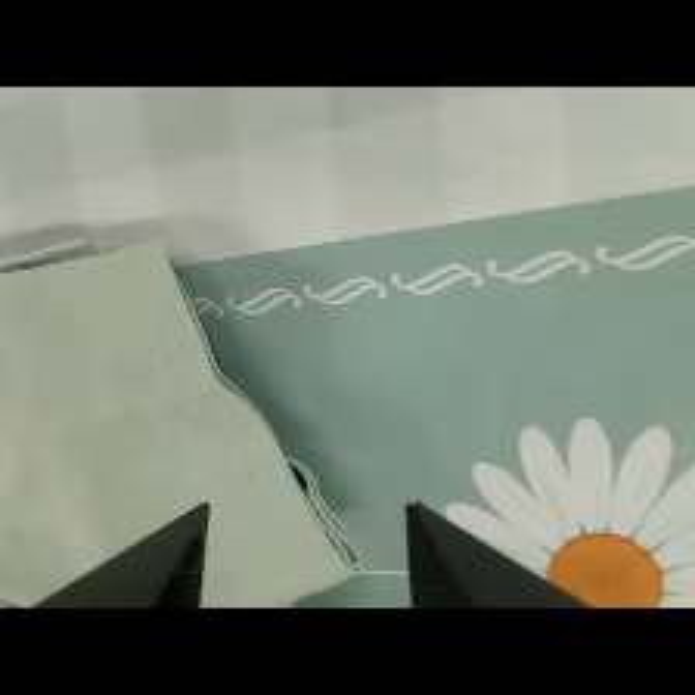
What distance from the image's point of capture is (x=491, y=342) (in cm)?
25.4

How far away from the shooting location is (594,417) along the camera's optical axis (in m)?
0.246

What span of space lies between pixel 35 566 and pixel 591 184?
292 mm

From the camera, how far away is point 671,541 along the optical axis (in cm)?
24.5

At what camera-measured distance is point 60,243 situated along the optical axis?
320mm

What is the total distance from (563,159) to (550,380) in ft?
0.243

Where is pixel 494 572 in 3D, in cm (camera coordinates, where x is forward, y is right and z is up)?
(14.8, 4.0, -3.9)

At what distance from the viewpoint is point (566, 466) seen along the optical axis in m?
0.253

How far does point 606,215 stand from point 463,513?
0.117 metres

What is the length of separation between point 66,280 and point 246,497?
123 mm

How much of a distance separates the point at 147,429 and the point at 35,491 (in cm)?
6.9

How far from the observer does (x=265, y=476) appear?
0.292m

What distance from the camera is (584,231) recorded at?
0.236m

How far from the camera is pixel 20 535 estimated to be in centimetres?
34.0

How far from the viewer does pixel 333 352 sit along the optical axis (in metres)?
0.278

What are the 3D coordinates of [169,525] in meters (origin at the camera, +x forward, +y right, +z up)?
(0.176, -0.033, -0.035)

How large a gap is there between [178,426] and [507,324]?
142 millimetres

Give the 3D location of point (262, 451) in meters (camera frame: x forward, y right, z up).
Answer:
(0.292, -0.016, -0.027)
